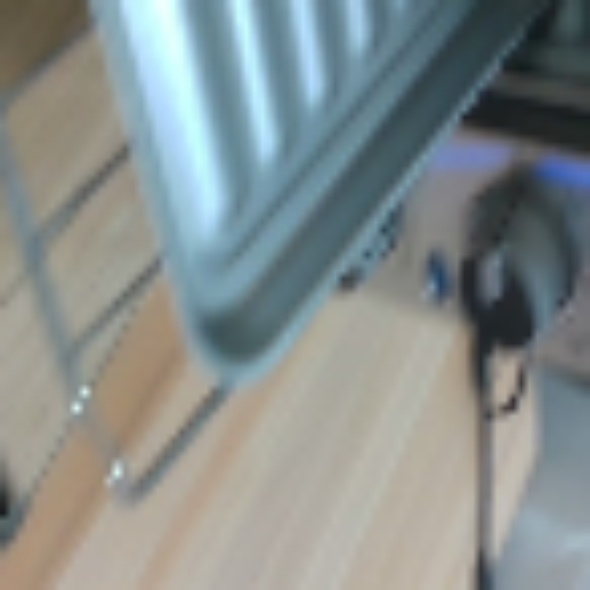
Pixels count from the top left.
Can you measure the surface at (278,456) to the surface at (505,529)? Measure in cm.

38.0 cm

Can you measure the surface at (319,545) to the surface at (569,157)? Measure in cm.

26.2 cm

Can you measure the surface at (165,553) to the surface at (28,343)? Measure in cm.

12.1 cm

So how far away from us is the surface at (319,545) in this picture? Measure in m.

Estimated at 0.527 m.

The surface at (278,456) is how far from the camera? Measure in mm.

Maybe 472 mm.

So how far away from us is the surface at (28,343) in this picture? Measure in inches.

Looks like 12.2 in.

